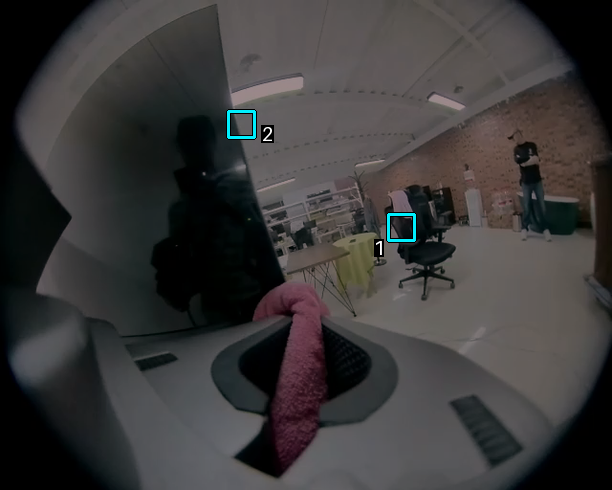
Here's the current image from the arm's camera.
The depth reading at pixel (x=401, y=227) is 1.52 m.
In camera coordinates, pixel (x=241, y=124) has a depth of 1.66 m.
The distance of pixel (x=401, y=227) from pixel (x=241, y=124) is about 2.63 m.
